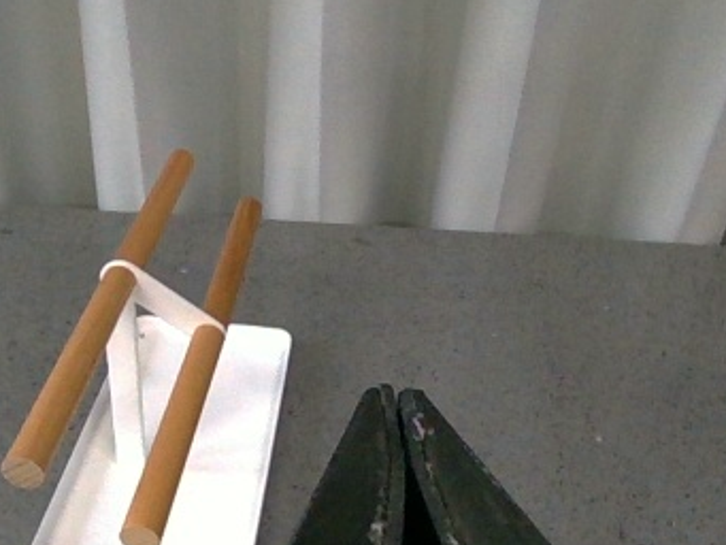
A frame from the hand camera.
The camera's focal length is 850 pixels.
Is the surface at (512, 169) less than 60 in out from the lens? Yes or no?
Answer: yes
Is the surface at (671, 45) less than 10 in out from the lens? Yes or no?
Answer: no
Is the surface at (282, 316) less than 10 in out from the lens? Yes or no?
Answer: no
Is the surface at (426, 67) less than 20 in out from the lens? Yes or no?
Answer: no
